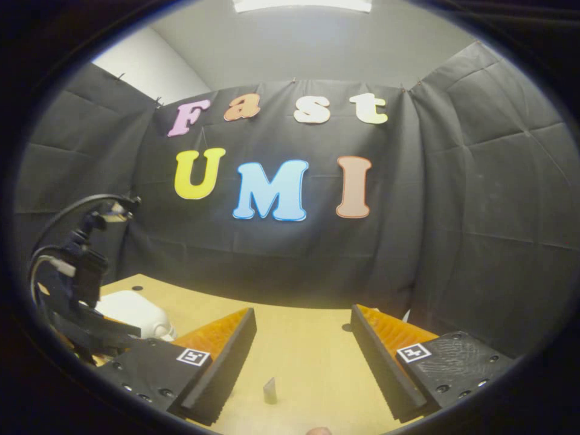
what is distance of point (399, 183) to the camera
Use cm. Its depth is about 74.5 centimeters.
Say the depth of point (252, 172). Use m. Point (252, 172) sits about 0.859 meters away.
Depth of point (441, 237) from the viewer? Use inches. Estimated at 23.5 inches.
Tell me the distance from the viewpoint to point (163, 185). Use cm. Roughly 92.9 centimeters.
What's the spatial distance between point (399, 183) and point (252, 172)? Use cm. Straight line: 67.0 centimeters.
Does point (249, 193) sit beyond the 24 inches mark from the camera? Yep
